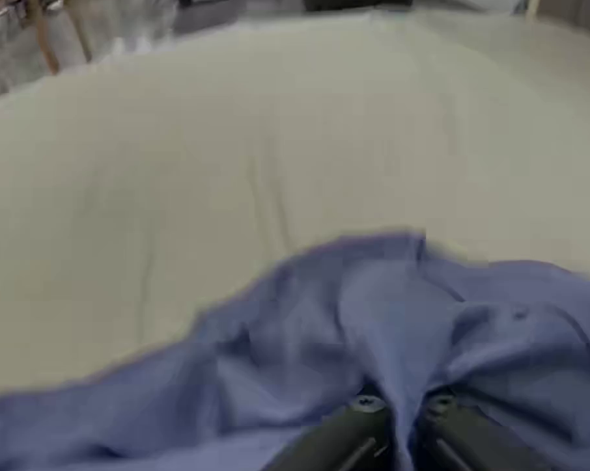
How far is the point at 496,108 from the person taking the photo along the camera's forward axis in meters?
0.360

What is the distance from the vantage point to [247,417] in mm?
145

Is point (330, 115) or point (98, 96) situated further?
point (98, 96)

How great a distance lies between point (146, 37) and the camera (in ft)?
8.208

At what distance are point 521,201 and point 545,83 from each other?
291 mm

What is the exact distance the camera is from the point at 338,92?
0.417m

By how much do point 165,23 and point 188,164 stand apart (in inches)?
121.61

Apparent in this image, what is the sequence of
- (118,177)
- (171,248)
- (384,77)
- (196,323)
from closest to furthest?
(196,323), (171,248), (118,177), (384,77)

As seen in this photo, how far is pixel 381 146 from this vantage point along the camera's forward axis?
32.8cm

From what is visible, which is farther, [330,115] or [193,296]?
[330,115]

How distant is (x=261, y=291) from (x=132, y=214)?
6.22 inches

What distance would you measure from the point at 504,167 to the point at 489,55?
31.7 cm

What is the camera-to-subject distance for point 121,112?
459 millimetres

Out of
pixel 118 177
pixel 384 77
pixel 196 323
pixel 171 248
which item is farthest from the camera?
pixel 384 77

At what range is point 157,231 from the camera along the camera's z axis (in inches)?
11.21

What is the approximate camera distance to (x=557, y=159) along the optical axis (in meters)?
0.287

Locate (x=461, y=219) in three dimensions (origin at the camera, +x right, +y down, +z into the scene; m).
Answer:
(0.121, -0.011, 0.251)

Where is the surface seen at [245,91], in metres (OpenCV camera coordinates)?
(-0.069, -0.177, 0.446)

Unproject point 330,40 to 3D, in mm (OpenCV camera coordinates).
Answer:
(44, -323, 563)

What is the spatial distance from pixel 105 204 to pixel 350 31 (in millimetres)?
509

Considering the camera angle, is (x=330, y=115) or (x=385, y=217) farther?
(x=330, y=115)

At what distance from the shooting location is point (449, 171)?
29.1cm

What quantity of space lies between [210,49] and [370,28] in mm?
293
